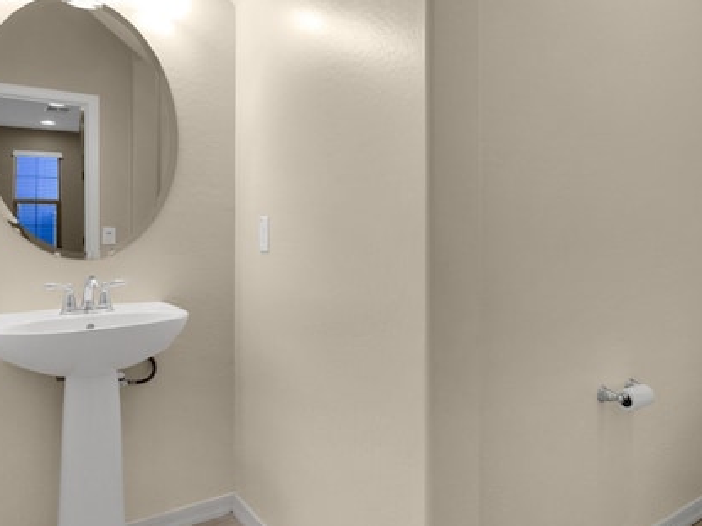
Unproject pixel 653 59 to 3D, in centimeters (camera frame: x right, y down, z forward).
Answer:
(107, -72, 176)

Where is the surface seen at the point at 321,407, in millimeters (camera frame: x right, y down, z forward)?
(-85, 451, 1730)

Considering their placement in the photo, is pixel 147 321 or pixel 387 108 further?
pixel 147 321

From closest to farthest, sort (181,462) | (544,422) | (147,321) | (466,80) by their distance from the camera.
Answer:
(466,80) < (544,422) < (147,321) < (181,462)

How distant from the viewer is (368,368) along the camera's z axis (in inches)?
59.1

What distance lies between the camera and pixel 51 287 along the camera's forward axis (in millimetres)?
1989

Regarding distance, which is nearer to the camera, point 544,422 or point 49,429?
point 544,422

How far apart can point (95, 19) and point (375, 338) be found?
1.59 meters

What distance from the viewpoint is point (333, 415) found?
5.48ft

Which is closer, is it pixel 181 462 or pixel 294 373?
pixel 294 373

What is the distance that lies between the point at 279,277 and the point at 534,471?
3.49 feet

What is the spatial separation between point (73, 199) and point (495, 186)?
1542 millimetres

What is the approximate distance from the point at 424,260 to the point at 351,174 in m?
0.41

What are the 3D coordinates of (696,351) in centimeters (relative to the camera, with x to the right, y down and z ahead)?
(133, 34, 196)

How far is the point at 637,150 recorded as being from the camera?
1.72 m

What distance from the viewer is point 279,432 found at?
6.53 ft

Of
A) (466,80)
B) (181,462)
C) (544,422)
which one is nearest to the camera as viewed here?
(466,80)

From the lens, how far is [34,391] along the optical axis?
203cm

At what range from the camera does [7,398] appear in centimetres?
199

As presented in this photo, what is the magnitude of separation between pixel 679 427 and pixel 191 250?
2.00 metres

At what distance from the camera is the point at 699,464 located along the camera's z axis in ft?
6.52

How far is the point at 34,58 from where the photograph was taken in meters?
1.97

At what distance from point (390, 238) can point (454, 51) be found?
487mm
